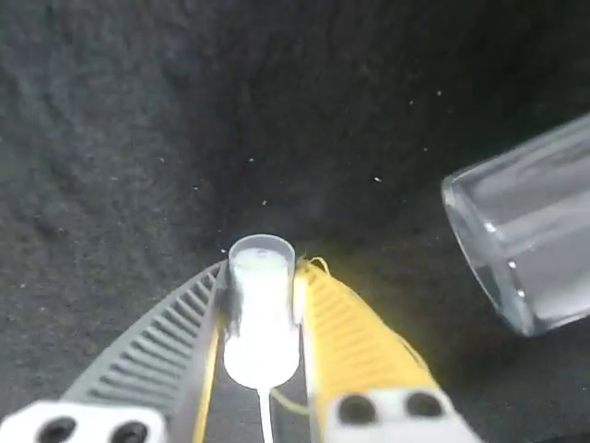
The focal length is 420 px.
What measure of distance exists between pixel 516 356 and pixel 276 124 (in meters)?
0.134

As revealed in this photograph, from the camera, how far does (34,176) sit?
0.112 m

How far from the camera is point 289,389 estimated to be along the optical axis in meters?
0.165

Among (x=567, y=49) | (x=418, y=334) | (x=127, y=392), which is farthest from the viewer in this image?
(x=418, y=334)

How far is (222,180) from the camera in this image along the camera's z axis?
0.116 metres

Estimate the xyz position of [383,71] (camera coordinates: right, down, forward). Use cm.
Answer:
(2.4, -3.5, 10.3)

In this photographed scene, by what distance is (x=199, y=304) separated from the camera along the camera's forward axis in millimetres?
110

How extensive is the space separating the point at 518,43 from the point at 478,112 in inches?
0.70

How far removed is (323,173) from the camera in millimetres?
117

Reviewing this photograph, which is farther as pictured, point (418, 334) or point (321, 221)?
point (418, 334)

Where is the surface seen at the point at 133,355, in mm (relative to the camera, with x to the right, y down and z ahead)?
(-32, 30, 90)

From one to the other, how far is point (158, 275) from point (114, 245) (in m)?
0.016

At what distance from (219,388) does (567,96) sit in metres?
0.148

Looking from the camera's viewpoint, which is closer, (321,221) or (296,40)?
(296,40)

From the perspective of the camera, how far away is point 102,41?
96mm

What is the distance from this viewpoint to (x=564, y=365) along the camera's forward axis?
0.556ft

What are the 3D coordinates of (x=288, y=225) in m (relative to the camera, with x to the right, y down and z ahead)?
(0.001, 0.003, 0.126)

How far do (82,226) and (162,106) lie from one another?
4.5 cm

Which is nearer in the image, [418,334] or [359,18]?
[359,18]

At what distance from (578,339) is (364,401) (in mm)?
128

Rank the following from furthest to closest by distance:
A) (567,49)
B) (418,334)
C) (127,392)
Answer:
(418,334)
(567,49)
(127,392)

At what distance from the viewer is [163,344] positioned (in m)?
0.095

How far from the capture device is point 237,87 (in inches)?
4.05
